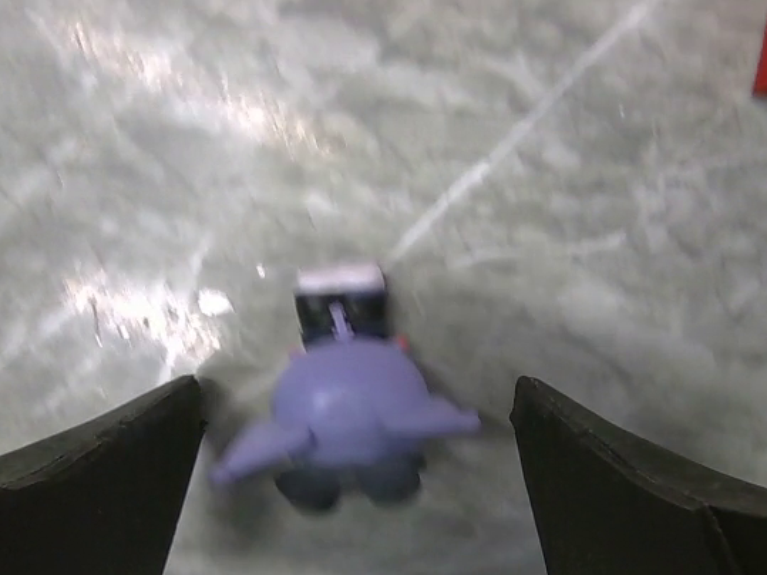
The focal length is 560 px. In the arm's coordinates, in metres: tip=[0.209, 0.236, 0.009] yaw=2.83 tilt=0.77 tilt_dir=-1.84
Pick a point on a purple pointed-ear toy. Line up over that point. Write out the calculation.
Purple pointed-ear toy: at (343, 417)
Spot straight below the gripper: (355, 391)
Offset right in the picture ~ 0.000 m
Offset up in the picture ~ 0.002 m
Picture right, in the arm's axes = (cos(yaw), sin(yaw)) = (cos(2.83), sin(2.83)) = (-0.952, 0.307)
Picture up, in the arm's axes = (-sin(yaw), cos(yaw)) = (-0.307, -0.952)
Move = offset right * picture right + offset up * picture up = 0.000 * (-0.952, 0.307) + 0.002 * (-0.307, -0.952) = (-0.001, -0.002) m
New position = tip + move = (0.209, 0.236) + (-0.001, -0.002) = (0.208, 0.234) m
Distance to move = sqrt((-0.001)**2 + (-0.002)**2) = 0.002 m
Lined up already (within 0.02 m)? 0.002 < 0.02, so yes
